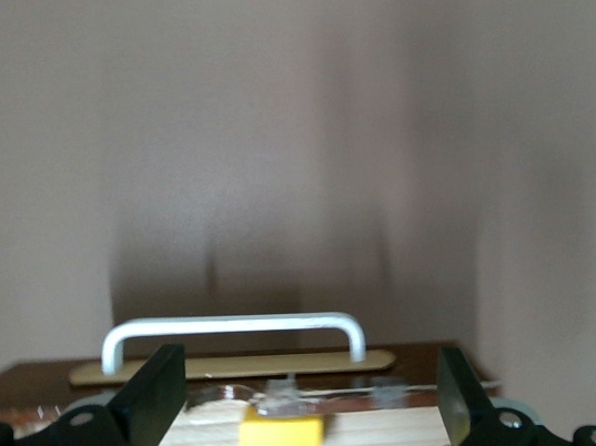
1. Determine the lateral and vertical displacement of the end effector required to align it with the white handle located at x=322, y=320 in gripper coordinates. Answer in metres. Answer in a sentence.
To line the gripper up with the white handle located at x=322, y=320 in its own frame, it should move 0.001 m to the left and 0.032 m down.
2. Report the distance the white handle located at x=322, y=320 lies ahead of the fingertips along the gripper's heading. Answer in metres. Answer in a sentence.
Counting only the direction the gripper points, the white handle located at x=322, y=320 is ahead of the jaw tips by 0.120 m.
